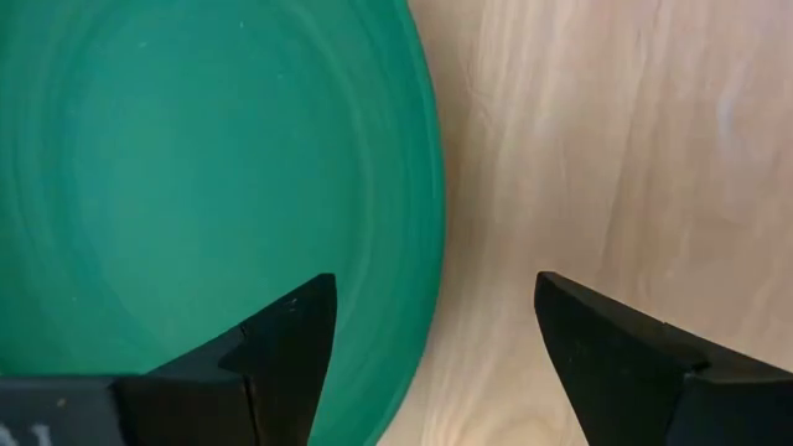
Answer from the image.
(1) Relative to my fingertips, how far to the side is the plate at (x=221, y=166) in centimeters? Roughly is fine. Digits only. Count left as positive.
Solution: 8
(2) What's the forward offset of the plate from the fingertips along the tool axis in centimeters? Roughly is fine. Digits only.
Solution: 6
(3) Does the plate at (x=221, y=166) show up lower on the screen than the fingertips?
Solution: no
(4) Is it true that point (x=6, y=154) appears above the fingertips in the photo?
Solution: yes
